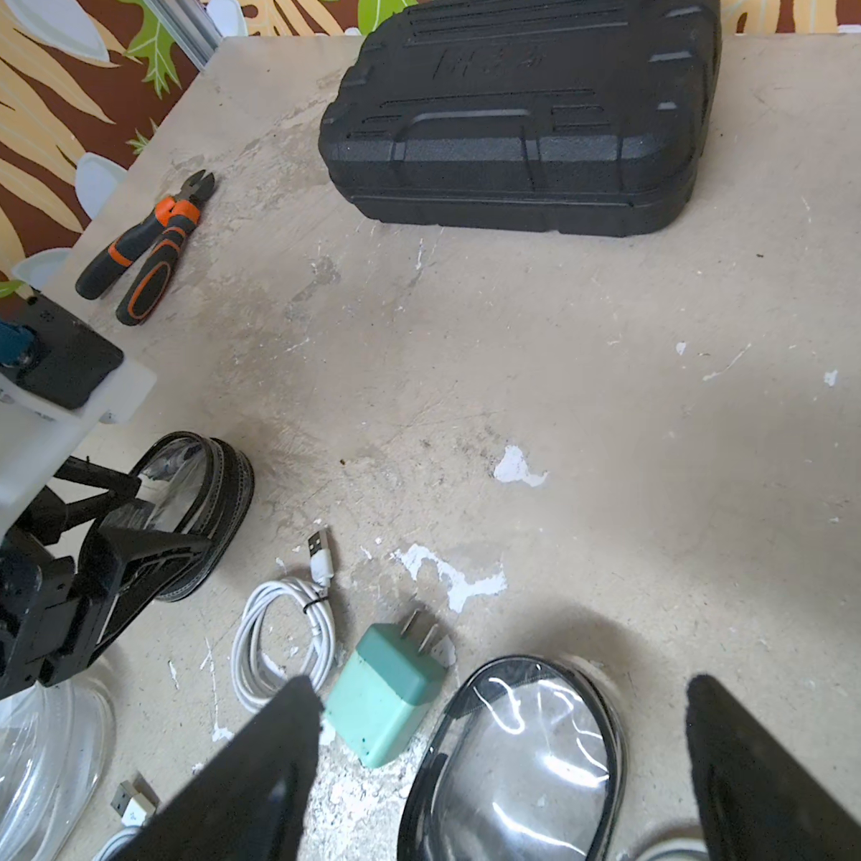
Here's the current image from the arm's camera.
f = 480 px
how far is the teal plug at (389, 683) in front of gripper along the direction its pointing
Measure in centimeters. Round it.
9
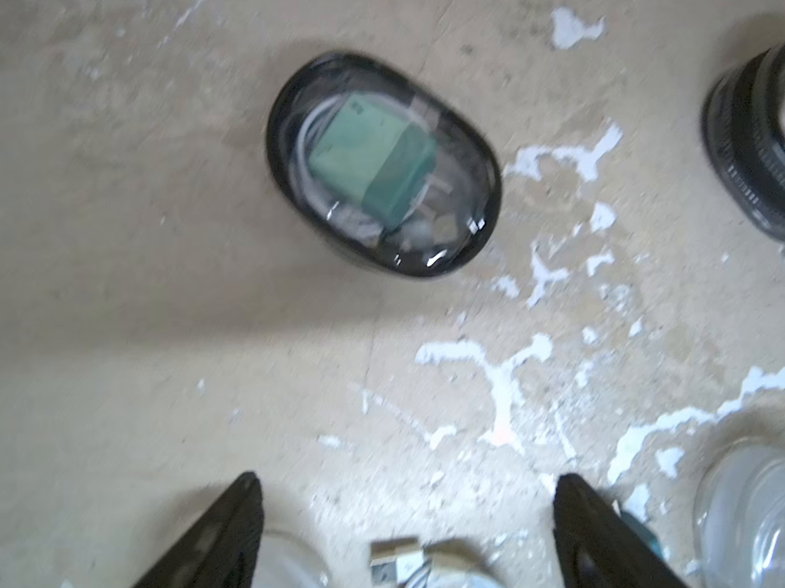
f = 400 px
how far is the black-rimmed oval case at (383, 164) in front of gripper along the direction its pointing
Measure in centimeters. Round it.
11
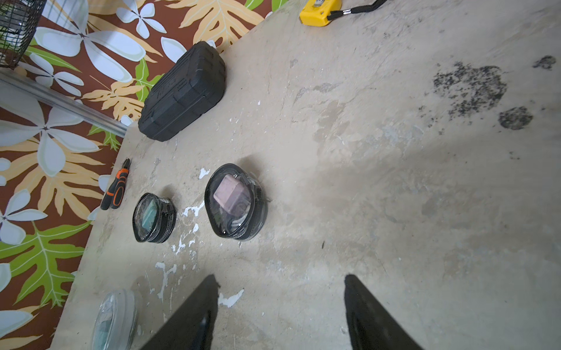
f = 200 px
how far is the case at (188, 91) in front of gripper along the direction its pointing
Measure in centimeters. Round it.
36
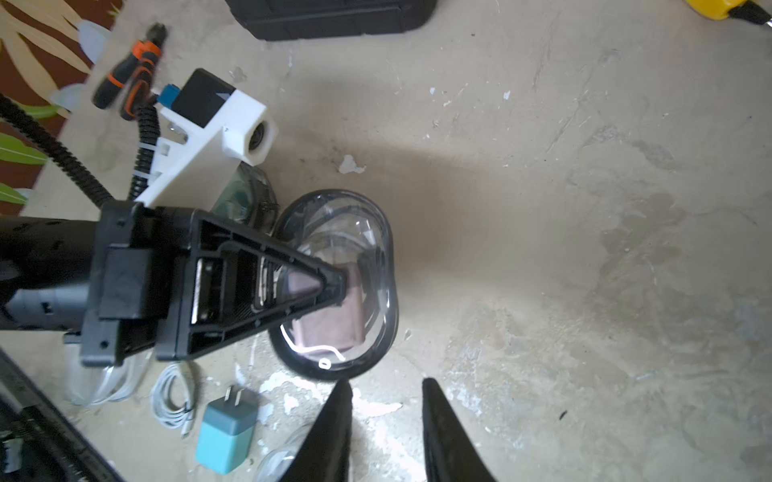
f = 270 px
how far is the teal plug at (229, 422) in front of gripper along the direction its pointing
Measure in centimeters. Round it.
8
